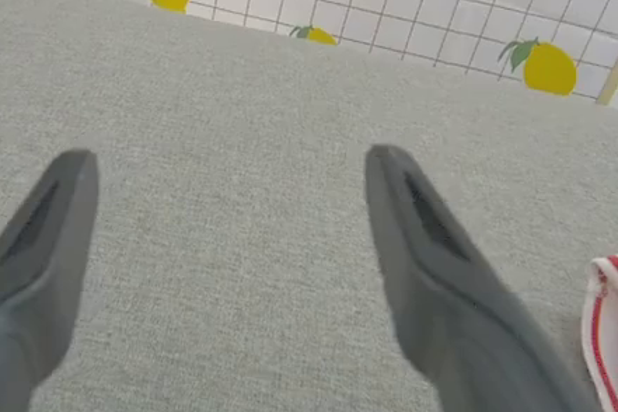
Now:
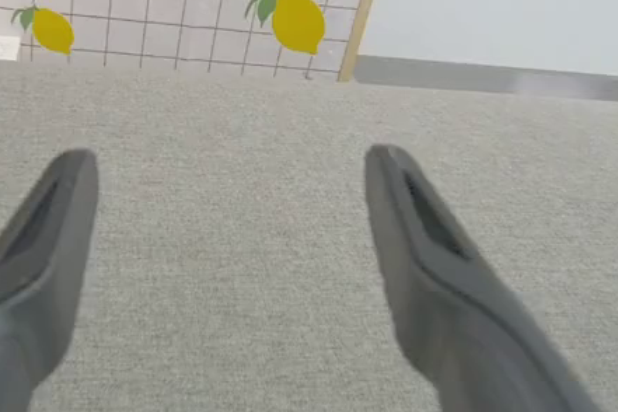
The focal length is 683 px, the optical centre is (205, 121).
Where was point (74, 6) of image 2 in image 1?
[345, 30]
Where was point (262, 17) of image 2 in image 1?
[514, 63]
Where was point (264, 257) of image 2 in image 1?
[563, 190]
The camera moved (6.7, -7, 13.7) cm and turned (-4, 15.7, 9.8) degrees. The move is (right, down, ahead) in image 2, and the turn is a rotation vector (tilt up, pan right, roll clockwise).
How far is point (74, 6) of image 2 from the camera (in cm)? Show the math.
Match in image 1: (345, 30)
Lens distortion: small
Corrected for the turn = (345, 30) rotated by (4, -15.7, -9.8) degrees = (136, -24)
Disparity in x = 136 − 74 = 62 px
Pixels from centre = 136 − 205 = -69 px
Depth = (focal length × move right − pixels from centre × move ahead) ÷ disparity = (683 × 6.7 − (-69) × 13.7) ÷ 62 = (4576.1 − (-945.3)) ÷ 62 = 5521.4 ÷ 62 = 89.1 cm
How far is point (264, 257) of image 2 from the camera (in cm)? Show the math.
Match in image 1: (563, 190)
Lens distortion: small
Corrected for the turn = (563, 190) rotated by (4, -15.7, -9.8) degrees = (352, 97)
Disparity in y = 97 − 257 = -160 px
Pixels from centre = 97 − 121 = -24 px
Depth = (focal length × move down − pixels from centre × move ahead) ÷ disparity = (683 × (-7) − (-24) × 13.7) ÷ (-160) = (-4781 − (-328.8)) ÷ (-160) = -4452.2 ÷ (-160) = 27.8 cm
